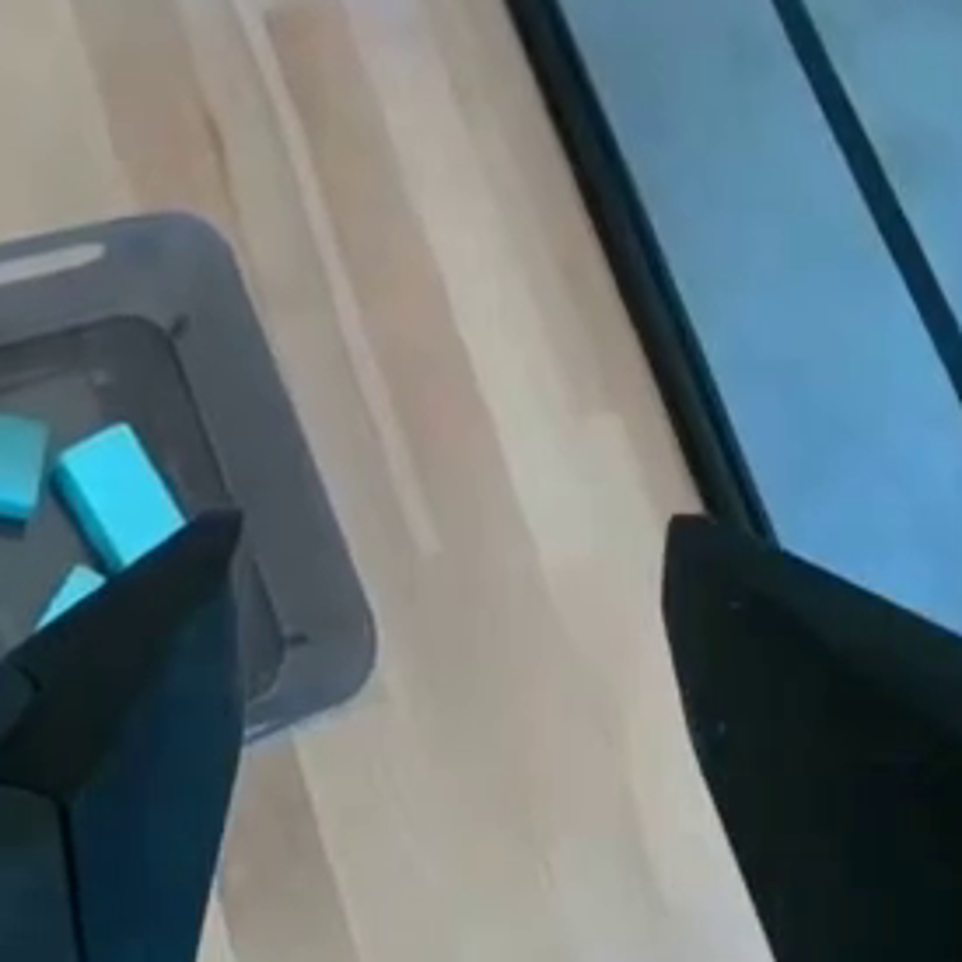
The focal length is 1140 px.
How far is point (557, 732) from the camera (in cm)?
51.8
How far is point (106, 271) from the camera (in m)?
0.466
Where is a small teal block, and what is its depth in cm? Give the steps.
Pixel: (113, 491)
Opposite edges: (79, 518), (154, 473)
Size in the image = √((154 - 79)² + (518 - 473)²) = 87 px
Real size ≈ 3.4 cm
Distance from the camera = focal length × real size / size in the image = 1140 × 3.4 / 87 = 44.6 cm
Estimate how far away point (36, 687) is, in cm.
7.2
